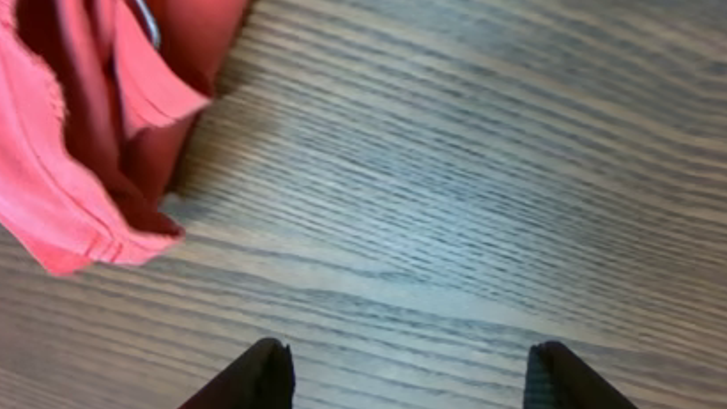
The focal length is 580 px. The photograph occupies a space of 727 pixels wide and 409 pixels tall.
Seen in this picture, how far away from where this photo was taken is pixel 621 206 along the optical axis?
15.6 centimetres

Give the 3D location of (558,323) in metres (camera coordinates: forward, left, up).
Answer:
(0.181, -0.062, -0.037)

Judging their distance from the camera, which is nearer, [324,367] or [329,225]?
[329,225]

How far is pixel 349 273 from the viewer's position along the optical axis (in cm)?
19.4

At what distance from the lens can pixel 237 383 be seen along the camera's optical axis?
79 mm

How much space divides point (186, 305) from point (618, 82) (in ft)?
0.55

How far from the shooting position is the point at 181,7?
0.16 meters

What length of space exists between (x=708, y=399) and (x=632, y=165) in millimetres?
86

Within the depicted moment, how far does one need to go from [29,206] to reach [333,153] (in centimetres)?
8.9

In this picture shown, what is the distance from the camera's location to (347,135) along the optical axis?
0.17m

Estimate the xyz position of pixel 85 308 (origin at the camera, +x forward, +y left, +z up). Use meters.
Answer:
(0.239, 0.109, -0.041)

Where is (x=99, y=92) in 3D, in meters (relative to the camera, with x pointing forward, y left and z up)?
(0.157, 0.070, 0.030)

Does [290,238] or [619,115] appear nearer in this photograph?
[619,115]

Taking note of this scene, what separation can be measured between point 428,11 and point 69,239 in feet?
0.41

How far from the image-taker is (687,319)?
16.7 cm

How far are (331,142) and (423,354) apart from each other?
0.08 metres

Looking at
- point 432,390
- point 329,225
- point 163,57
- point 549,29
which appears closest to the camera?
point 549,29

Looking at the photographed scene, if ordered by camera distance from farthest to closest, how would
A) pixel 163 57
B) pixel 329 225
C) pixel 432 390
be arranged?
pixel 432 390 > pixel 329 225 > pixel 163 57

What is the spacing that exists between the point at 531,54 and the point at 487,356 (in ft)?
0.34

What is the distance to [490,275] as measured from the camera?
0.18 m

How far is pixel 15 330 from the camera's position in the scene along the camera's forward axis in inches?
10.16

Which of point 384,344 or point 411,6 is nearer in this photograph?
point 411,6

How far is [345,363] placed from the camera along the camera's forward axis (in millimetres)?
214
